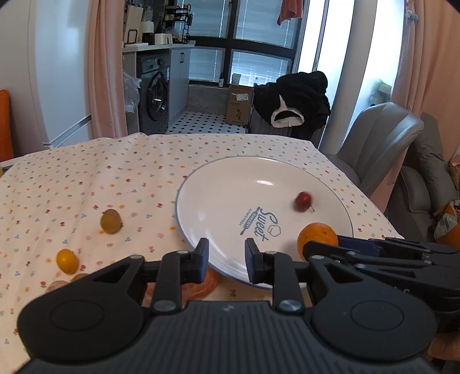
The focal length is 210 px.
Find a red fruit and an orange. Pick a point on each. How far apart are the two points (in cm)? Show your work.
Red fruit: at (302, 203), depth: about 27.1 cm
Orange: at (316, 231), depth: about 18.2 cm
Gap in the image plane: about 2.7 cm
Depth gap = 27.1 - 18.2 = 8.9 cm
Total distance = sqrt(gap in the image plane^2 + depth gap^2) = sqrt(2.7^2 + 8.9^2) = 9.3 cm
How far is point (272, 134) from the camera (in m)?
1.149
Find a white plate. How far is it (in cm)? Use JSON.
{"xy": [227, 191], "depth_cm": 28.3}
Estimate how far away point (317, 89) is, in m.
1.011
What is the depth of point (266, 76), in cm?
235.4
